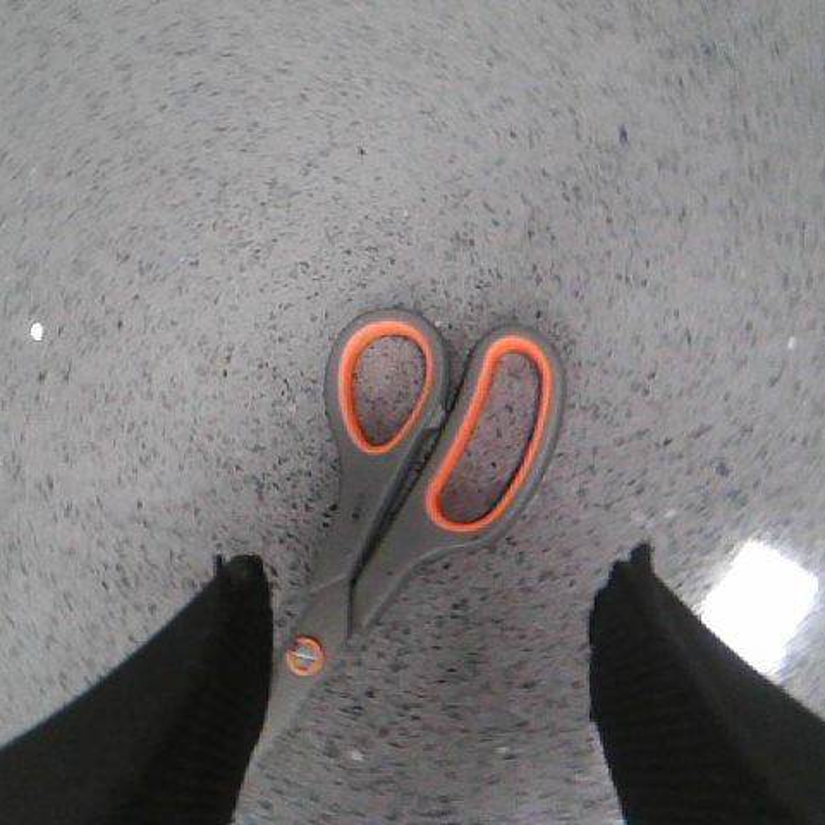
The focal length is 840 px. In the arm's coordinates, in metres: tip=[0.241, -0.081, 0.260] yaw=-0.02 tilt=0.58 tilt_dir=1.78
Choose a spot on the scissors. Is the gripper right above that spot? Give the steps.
Scissors: pixel (392, 525)
Where the gripper would land: (493, 585)
Offset right in the picture ≈ -0.030 m
Offset up in the picture ≈ 0.017 m
Picture right, in the arm's axes = (cos(yaw), sin(yaw)) = (cos(-0.02), sin(-0.02)) = (1.000, -0.020)
Picture up, in the arm's axes = (-sin(yaw), cos(yaw)) = (0.020, 1.000)
Move = offset right * picture right + offset up * picture up = -0.030 * (1.000, -0.020) + 0.017 * (0.020, 1.000) = (-0.030, 0.018) m
Target = tip + move = (0.241, -0.081) + (-0.030, 0.018) = (0.211, -0.063) m
Distance to move = sqrt((-0.030)^2 + 0.018^2) = 0.035 m
Lined up (within 0.02 m)? 0.035 >= 0.02, so no
